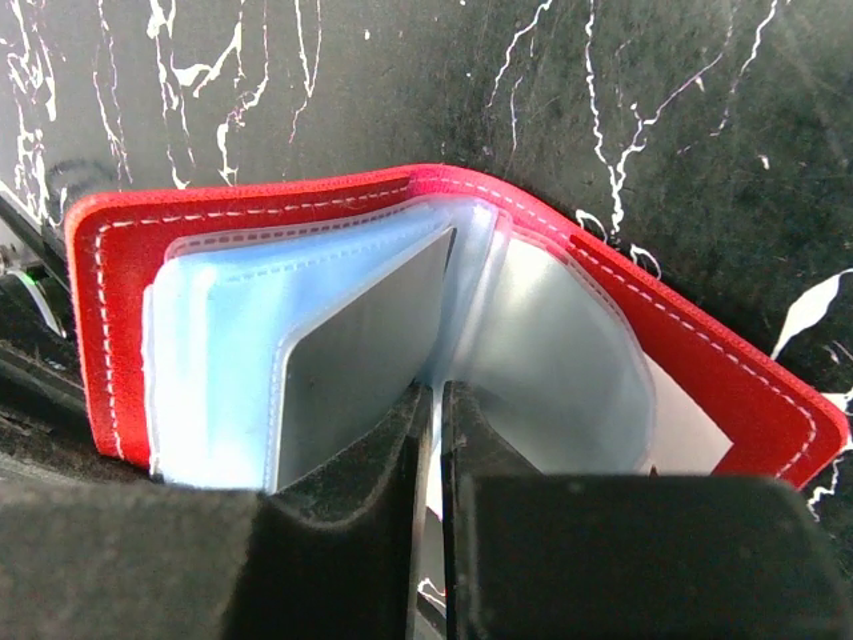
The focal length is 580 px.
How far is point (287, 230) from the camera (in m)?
0.092
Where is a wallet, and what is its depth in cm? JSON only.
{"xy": [277, 299], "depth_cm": 8.8}
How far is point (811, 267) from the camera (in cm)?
9.4
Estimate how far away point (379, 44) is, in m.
0.132
